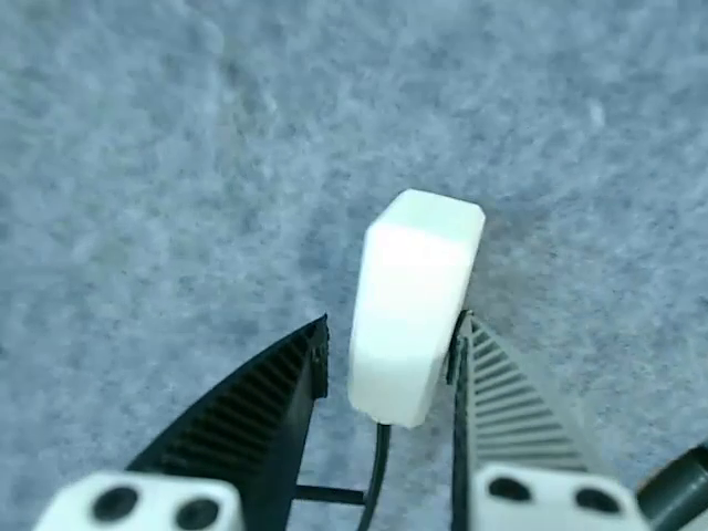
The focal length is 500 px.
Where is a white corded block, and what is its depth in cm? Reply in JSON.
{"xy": [422, 243], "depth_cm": 10.2}
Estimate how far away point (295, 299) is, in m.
0.130
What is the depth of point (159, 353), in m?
0.137
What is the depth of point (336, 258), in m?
0.125
